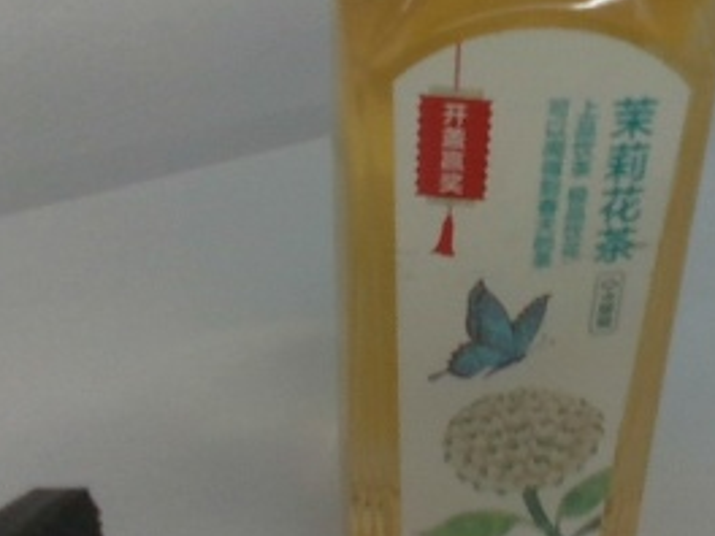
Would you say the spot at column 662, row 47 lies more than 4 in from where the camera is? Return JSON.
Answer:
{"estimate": true}
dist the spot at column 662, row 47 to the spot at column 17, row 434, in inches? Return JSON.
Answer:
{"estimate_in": 7.3}
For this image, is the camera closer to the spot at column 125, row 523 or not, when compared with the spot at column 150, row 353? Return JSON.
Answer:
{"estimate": true}
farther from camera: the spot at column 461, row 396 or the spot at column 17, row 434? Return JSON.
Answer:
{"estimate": "spot at column 17, row 434"}
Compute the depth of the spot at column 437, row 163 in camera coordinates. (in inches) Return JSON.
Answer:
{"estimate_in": 7.1}
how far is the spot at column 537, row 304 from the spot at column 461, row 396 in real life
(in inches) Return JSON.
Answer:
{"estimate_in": 0.9}
